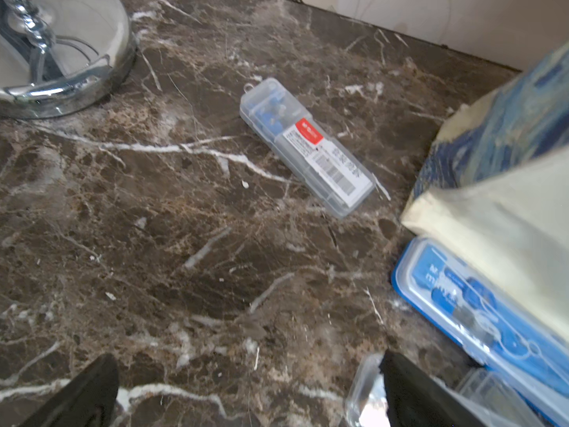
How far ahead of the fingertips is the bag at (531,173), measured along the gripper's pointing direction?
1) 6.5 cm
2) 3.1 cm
1) 6.5 cm

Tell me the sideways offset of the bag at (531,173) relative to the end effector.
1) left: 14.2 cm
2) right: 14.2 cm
2) right: 14.2 cm

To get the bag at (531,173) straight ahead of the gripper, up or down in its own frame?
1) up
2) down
1) up

